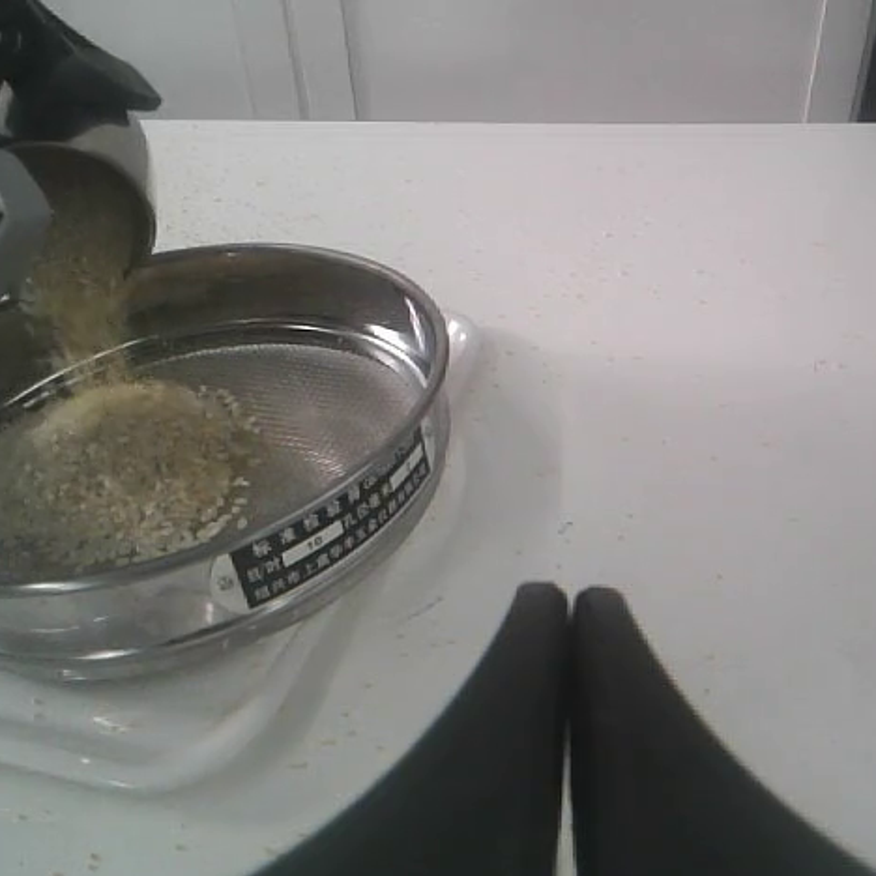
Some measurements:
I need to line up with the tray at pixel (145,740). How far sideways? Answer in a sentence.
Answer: Measured sideways from the fingers, the position of the tray at pixel (145,740) is 125 mm left.
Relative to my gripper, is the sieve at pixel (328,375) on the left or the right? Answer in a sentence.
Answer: The side of the gripper that the sieve at pixel (328,375) is on is the left.
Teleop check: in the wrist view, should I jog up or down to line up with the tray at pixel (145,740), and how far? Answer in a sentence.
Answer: In the wrist camera image, the vertical offset of the tray at pixel (145,740) from the gripper's pointing line is 119 mm down.
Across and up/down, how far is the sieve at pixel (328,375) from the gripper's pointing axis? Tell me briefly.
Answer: Shift 106 mm left and 61 mm down.
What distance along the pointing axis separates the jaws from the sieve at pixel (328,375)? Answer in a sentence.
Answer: The fingertips would come level with the sieve at pixel (328,375) after a forward move of 301 mm.
